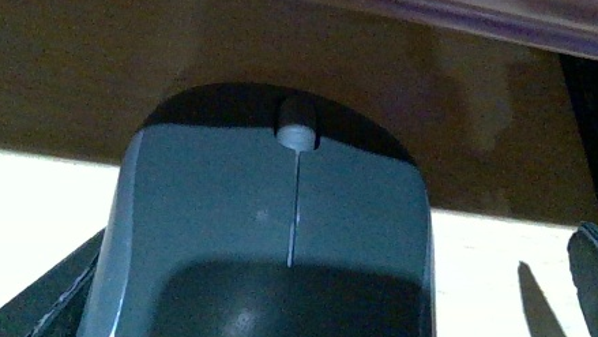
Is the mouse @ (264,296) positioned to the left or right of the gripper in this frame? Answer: I'm going with left.
